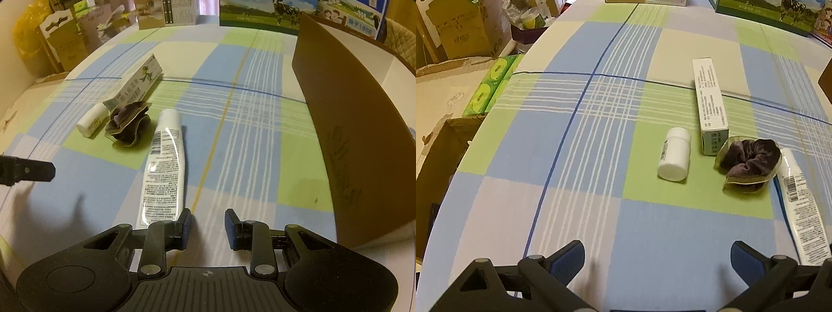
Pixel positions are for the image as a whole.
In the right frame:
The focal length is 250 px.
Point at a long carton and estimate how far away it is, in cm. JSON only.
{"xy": [710, 105], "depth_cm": 23.6}
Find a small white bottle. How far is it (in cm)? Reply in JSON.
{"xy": [674, 154], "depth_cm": 21.7}
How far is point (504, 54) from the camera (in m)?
0.828
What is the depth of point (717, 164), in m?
0.237
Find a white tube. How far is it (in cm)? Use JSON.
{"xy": [800, 205], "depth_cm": 21.9}
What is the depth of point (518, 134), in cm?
24.0
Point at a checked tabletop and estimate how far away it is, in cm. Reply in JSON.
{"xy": [585, 178], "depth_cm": 22.4}
